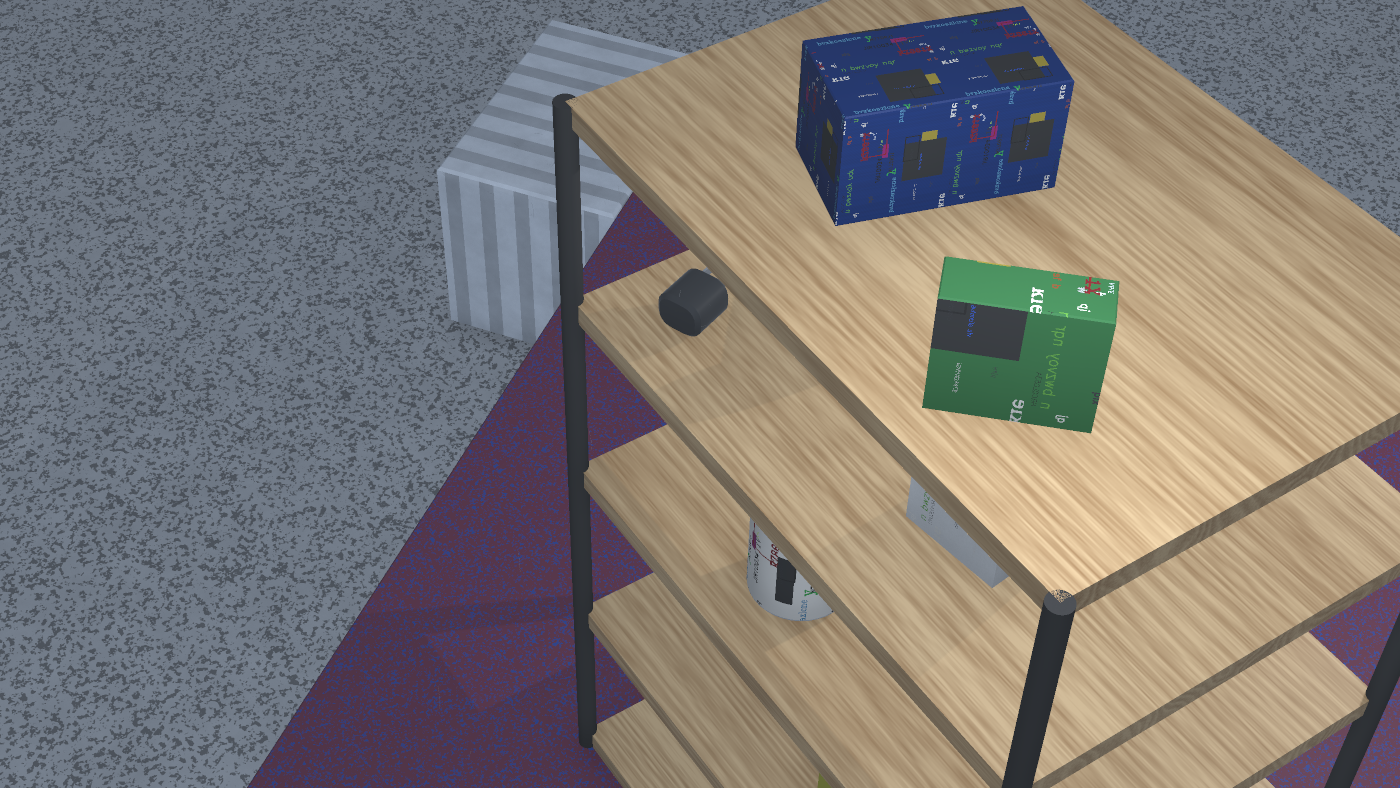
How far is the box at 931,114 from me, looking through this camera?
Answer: Approx. 101.9 centimetres.
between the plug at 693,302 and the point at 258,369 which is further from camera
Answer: The point at 258,369.
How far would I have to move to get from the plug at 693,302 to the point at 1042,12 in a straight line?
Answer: Approx. 26.9 centimetres.
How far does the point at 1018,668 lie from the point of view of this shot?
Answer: Approx. 104.6 centimetres.
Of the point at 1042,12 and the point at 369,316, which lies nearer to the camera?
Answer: The point at 1042,12.
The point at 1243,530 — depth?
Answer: Approx. 111.4 centimetres.
